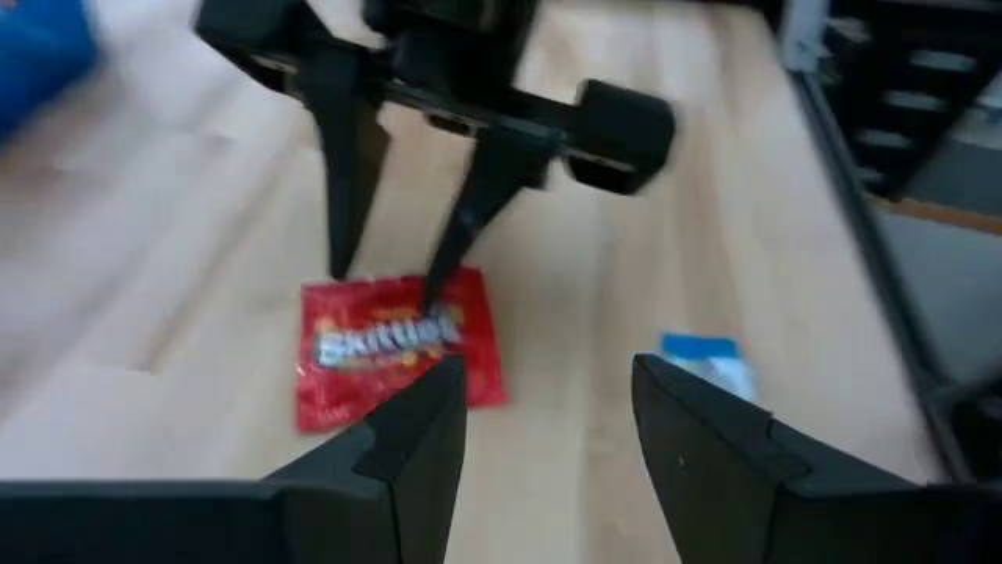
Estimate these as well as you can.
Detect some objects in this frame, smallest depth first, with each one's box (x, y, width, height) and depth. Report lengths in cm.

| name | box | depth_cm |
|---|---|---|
| blue and white packet | [661, 334, 97, 69] | 20.3 |
| red Skittles packet | [296, 268, 210, 163] | 22.0 |

